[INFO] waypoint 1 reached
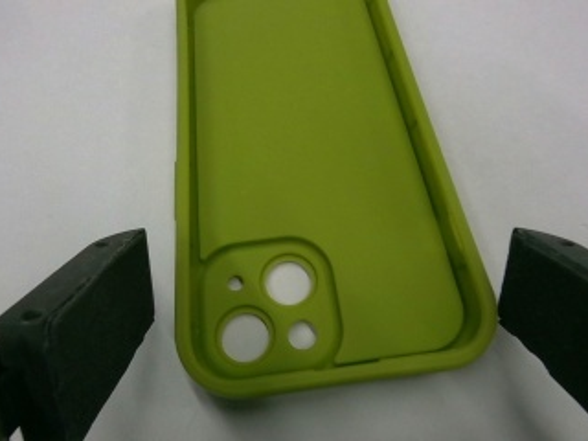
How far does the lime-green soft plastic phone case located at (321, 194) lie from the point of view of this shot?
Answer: 0.120 meters
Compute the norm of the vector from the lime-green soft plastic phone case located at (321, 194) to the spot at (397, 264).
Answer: 0.030 meters
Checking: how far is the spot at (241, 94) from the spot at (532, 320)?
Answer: 0.108 meters
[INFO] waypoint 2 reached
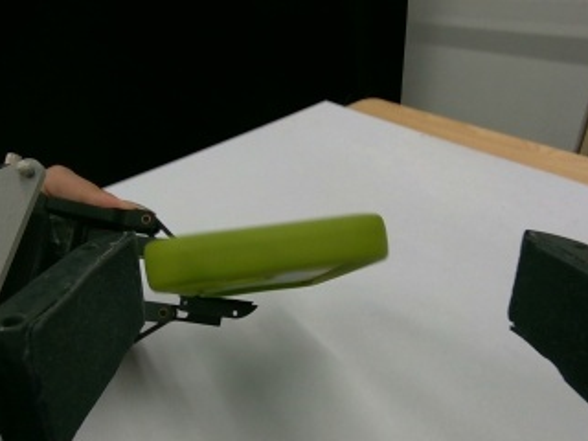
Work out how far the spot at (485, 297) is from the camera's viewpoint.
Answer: 0.288 meters
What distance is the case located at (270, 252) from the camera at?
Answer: 0.113 meters
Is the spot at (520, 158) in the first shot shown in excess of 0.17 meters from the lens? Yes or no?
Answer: no
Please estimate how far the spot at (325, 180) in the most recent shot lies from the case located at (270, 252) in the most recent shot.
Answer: 0.342 meters
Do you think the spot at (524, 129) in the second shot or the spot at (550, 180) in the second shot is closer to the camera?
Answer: the spot at (550, 180) in the second shot
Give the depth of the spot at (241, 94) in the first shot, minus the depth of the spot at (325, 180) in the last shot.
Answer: -0.310 meters
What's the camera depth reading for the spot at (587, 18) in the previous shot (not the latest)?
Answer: 0.154 meters
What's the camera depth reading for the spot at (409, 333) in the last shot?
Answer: 0.271 meters
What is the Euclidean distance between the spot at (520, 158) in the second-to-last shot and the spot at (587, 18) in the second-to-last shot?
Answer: 0.077 meters
